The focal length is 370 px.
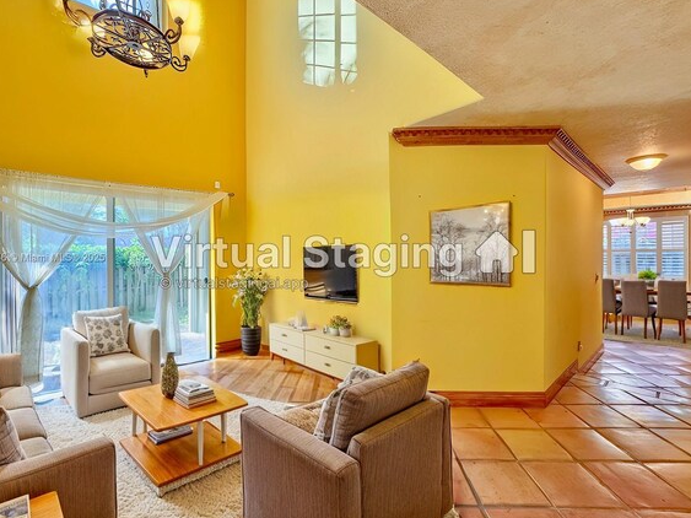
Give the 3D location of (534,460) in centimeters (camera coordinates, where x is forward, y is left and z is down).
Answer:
(262, -134, 143)

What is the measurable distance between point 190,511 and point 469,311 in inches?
108

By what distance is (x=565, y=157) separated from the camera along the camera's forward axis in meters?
3.87

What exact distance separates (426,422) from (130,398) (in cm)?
220

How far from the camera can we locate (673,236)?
7893mm

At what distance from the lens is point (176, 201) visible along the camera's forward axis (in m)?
5.03

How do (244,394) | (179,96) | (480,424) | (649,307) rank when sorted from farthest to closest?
(649,307) → (179,96) → (244,394) → (480,424)

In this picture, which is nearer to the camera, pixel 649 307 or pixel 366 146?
pixel 366 146

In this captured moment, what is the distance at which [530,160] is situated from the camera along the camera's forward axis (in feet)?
11.4

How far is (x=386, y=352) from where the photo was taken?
398 cm

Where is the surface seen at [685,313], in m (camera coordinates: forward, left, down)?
(6.05, -5.56, 0.89)

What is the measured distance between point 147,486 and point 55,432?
1337mm

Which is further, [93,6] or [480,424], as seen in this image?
[93,6]

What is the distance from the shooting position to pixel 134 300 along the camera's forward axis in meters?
4.81

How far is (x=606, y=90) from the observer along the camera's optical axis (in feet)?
8.52

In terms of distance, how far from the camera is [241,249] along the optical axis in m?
5.87

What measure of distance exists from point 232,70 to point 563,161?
16.0 feet

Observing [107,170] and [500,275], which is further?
[107,170]

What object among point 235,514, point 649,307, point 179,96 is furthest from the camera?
point 649,307

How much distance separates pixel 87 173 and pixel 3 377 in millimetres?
2489

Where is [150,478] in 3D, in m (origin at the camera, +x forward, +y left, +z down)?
(2.29, 1.20, 1.35)

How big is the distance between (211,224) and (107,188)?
1420 mm

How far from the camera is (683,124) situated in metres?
3.21
